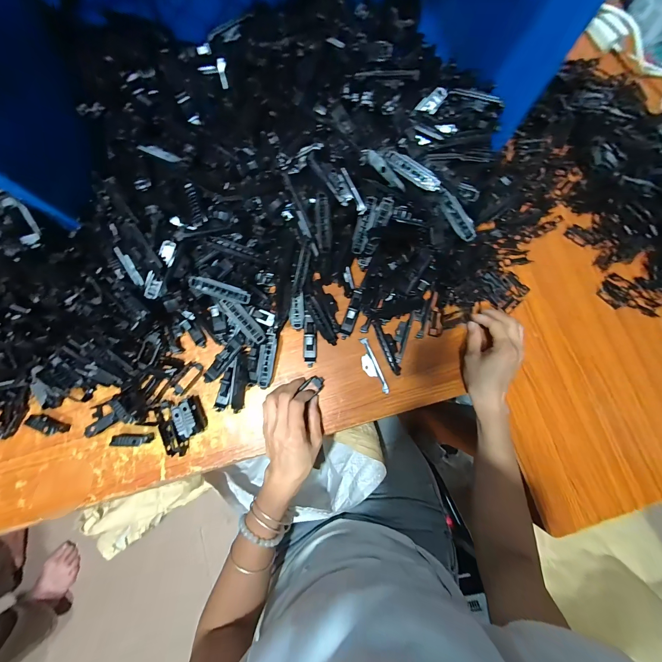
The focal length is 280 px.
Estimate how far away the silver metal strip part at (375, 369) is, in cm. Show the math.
Opposite edges: (361, 338), (385, 394)
Actual span ≈ 8.5 cm
Apparent span = √((385 − 361)² + (394 − 338)²) = 61 px
Depth = focal length × actual span ÷ apparent span = 280 × 8.5 ÷ 61 = 39.0 cm
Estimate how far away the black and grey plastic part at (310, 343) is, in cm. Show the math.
Opposite edges: (310, 315), (308, 366)
Actual span ≈ 7.3 cm
Apparent span = √((310 − 308)² + (366 − 315)²) = 51 px
Depth = focal length × actual span ÷ apparent span = 280 × 7.3 ÷ 51 = 40.1 cm
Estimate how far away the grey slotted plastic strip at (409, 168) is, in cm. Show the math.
Opposite edges: (385, 153), (440, 189)
Actual span ≈ 8.3 cm
Apparent span = √((440 − 385)² + (189 − 153)²) = 66 px
Depth = focal length × actual span ÷ apparent span = 280 × 8.3 ÷ 66 = 35.2 cm
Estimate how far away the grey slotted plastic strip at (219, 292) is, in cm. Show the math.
Opposite edges: (188, 280), (250, 300)
Actual span ≈ 8.3 cm
Apparent span = √((250 − 188)² + (300 − 280)²) = 65 px
Depth = focal length × actual span ÷ apparent span = 280 × 8.3 ÷ 65 = 35.8 cm
